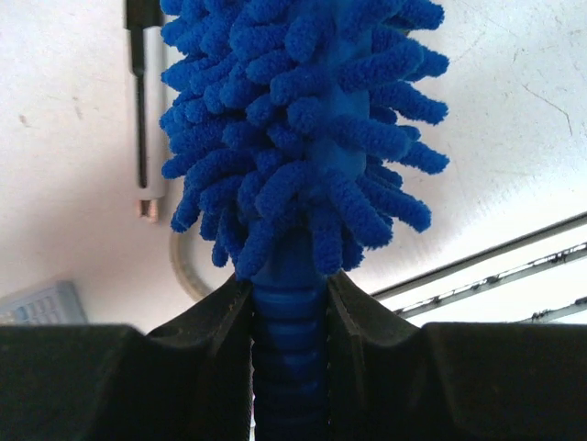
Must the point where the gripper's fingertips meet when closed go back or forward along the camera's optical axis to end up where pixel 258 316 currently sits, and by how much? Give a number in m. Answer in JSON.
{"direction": "back", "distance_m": 0.037}

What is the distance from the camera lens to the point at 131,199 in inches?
10.86

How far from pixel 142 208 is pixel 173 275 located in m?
0.06

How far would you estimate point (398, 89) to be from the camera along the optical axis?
0.10 m

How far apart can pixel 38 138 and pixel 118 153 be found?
0.08 meters

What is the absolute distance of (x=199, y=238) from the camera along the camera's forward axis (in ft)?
0.87

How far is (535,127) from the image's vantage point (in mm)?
201

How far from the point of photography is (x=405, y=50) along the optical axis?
0.288 ft

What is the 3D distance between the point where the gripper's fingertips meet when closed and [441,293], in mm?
126

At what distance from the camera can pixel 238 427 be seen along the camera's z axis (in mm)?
88

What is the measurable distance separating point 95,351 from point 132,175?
0.830ft

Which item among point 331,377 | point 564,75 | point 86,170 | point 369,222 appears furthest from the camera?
point 86,170

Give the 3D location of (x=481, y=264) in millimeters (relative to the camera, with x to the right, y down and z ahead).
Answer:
(114, 27, 218)

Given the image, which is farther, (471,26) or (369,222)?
(471,26)

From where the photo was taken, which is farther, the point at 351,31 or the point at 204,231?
the point at 204,231

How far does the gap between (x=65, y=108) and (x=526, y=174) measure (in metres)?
0.33

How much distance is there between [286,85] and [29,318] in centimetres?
32.4

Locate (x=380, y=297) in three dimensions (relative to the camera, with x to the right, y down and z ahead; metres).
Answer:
(0.057, 0.051, 0.237)

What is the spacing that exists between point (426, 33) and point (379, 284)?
0.15 m

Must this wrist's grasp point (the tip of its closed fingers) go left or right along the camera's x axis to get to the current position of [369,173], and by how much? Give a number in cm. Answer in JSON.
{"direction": "right", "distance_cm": 2.4}

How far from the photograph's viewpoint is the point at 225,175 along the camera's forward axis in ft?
0.35

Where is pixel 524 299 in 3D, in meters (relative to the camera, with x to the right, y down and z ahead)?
(0.140, 0.048, 0.216)

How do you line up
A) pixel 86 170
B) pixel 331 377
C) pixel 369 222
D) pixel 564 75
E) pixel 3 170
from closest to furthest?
pixel 369 222 < pixel 331 377 < pixel 564 75 < pixel 86 170 < pixel 3 170

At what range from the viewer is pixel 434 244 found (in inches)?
8.81

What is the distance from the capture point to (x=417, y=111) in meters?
0.10

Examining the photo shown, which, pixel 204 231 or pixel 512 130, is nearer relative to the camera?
pixel 204 231

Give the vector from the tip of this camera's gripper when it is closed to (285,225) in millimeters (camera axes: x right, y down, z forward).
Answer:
(0, -16, -50)
